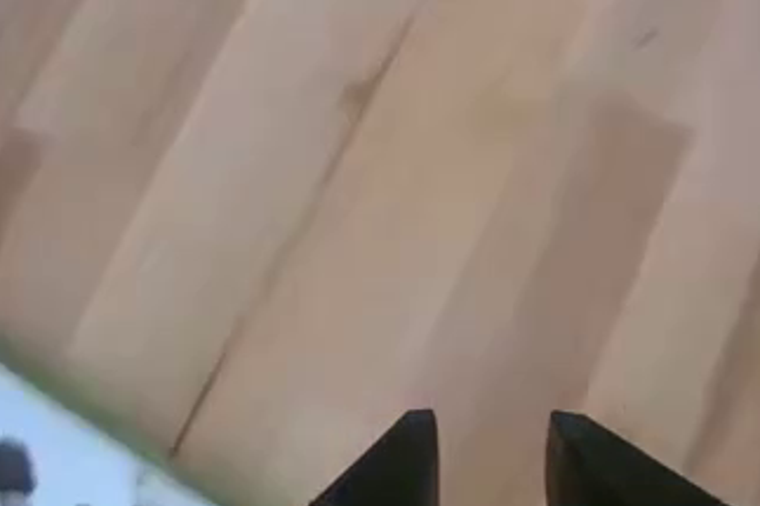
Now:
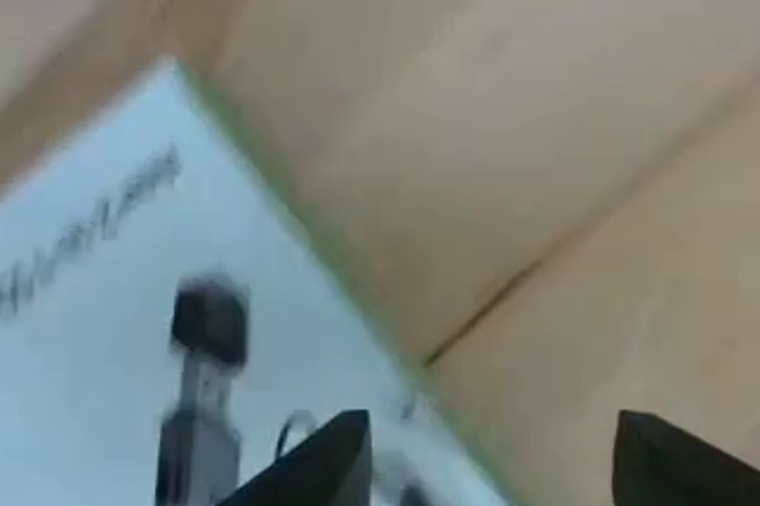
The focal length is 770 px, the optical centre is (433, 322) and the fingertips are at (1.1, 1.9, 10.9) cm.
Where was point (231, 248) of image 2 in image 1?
[9, 422]
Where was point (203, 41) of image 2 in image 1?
out of view
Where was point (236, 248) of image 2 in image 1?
[12, 421]
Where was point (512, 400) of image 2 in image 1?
[234, 458]
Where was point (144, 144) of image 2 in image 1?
out of view
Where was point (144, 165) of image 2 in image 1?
out of view
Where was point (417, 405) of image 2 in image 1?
[160, 478]
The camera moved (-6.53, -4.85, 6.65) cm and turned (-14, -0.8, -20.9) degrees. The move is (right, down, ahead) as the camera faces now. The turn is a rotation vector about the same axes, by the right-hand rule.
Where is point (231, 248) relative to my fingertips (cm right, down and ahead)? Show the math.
Match in image 1: (9, 422)
Lens distortion: small
With the camera's turn undone = (9, 422) rotated by (14, 0.8, 20.9) degrees = (40, 78)
Disparity in x = 40 - 231 = -191 px
Pixels from centre = 40 - 433 = -393 px
Depth = (focal length * move right - pixels from centre * move ahead) / disparity = (770 * (-6.53) - (-393) * 6.65) / (-191) = (-5028.1 - (-2613.45)) / (-191) = -2414.65 / (-191) = 12.6 cm
Right of the camera = (x - centre x) * depth / focal length = (231 - 433) * 12.6 / 770 = -3.3 cm
Down from the camera = (y - centre y) * depth / focal length = (248 - 322) * 12.6 / 770 = -1.2 cm
From the fingertips = (right, down, depth) - fingertips = (-3.3, -1.2, 12.6) - (1.1, 1.9, 10.9) = (-4.4, -3.1, 1.7) cm
Is that point where the fingertips would close? no
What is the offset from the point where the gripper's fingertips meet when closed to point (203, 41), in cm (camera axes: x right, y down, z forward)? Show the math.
Match in image 1: out of view, so can't triangulate
Depth by eye: about 13.3 cm
Right of the camera = (x - centre x) * depth / focal length = (203 - 433) * 13.3 / 770 = -4.0 cm
Down from the camera = (y - centre y) * depth / focal length = (41 - 322) * 13.3 / 770 = -4.9 cm
From the fingertips = (right, down, depth) - fingertips = (-4.0, -4.9, 13.3) - (1.1, 1.9, 10.9) = (-5.1, -6.8, 2.4) cm
Is that point where the fingertips would close? no
